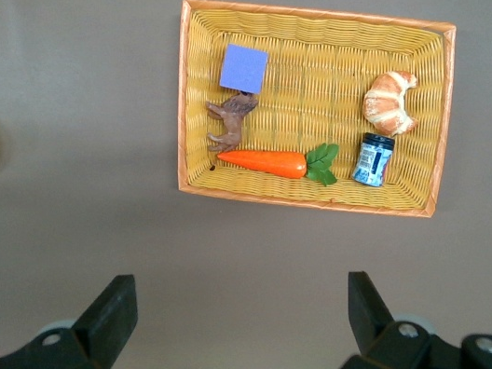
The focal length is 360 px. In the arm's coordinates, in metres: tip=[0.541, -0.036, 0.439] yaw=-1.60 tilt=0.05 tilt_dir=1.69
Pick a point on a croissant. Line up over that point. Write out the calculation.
Croissant: at (384, 110)
Spot straight below the gripper: (272, 150)
Offset right in the image ≈ 0.170 m
Offset up in the image ≈ 0.065 m
Image right, in the arm's axes = (cos(yaw), sin(yaw)) = (cos(-1.60), sin(-1.60)) = (-0.029, -1.000)
Image up, in the arm's axes = (-sin(yaw), cos(yaw)) = (1.000, -0.029)
Move = offset right * image right + offset up * image up = 0.170 * (-0.029, -1.000) + 0.065 * (1.000, -0.029) = (0.060, -0.172) m
New position = tip + move = (0.541, -0.036) + (0.060, -0.172) = (0.601, -0.208) m
Length of the move = sqrt(0.060^2 + (-0.172)^2) = 0.182 m
Already lined up (within 0.02 m)? 0.182 >= 0.02, so no
